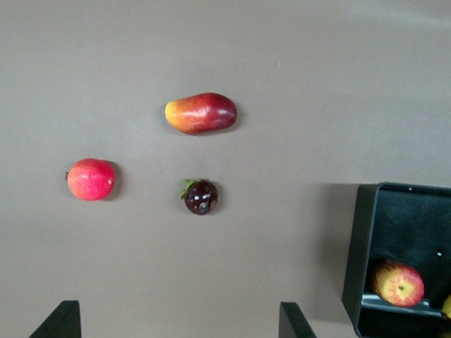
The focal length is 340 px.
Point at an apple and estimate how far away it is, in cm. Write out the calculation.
Position in the image: (398, 284)
Edges: (389, 302), (407, 266)
Apparent size = √((407 − 389)² + (302 − 266)²) = 40 px
Real size ≈ 6.5 cm
Depth = focal length × real size / apparent size = 340 × 6.5 / 40 = 55.2 cm
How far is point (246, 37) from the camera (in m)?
0.586
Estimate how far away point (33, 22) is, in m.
0.627
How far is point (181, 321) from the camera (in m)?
0.646
